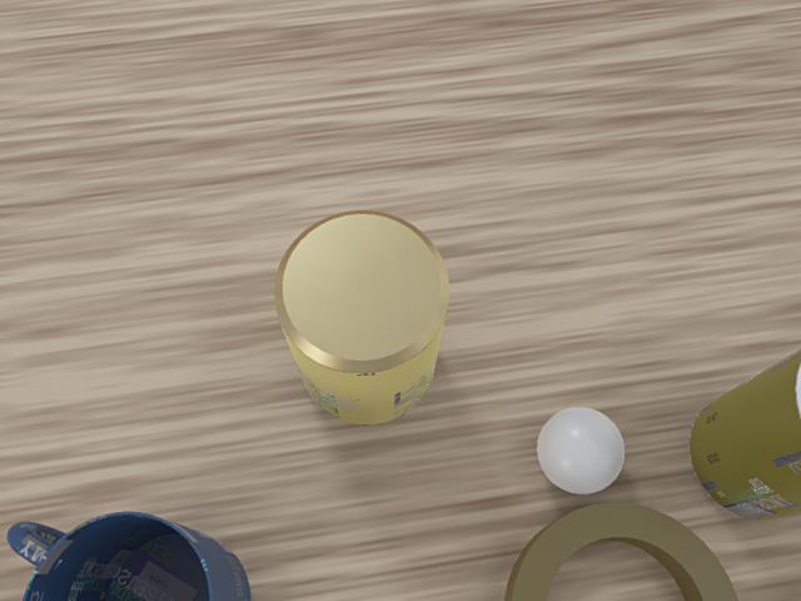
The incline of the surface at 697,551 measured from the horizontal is 0°.
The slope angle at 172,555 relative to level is 0°.
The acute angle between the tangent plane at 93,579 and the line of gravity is 1°.
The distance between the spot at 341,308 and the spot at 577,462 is 140 mm.
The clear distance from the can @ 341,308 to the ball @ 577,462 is 62 mm.
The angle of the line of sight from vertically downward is 21°.
